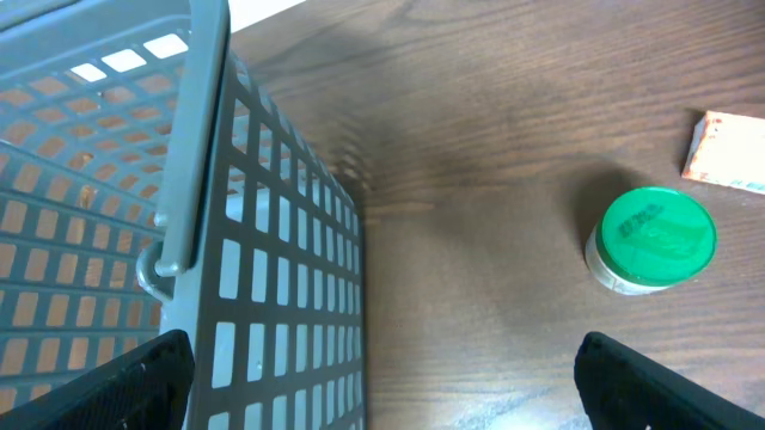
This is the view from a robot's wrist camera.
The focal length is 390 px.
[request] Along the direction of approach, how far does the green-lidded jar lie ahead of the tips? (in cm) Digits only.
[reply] 14.6
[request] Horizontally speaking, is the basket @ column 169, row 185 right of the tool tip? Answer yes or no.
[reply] No
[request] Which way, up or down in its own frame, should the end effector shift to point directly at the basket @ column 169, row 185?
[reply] up
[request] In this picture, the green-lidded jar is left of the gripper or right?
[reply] right
